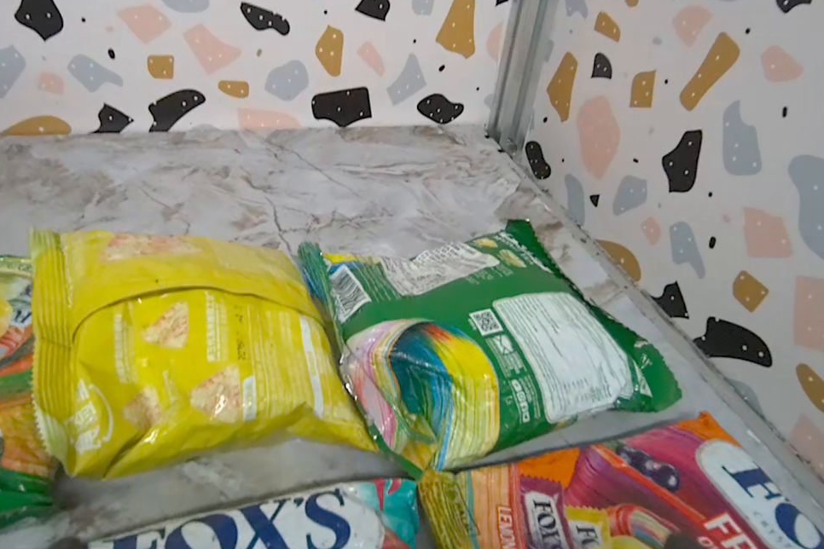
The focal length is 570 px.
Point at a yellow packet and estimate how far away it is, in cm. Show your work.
Pixel: (185, 361)
Edge pixels: (36, 354), (331, 349)
Apparent size = √((331 - 36)² + (354 - 349)²) = 295 px
Physical size ≈ 11.1 cm
Depth = focal length · physical size / apparent size = 570 · 11.1 / 295 = 21.4 cm
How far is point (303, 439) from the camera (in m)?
0.250
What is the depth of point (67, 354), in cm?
21.8
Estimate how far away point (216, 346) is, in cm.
22.2
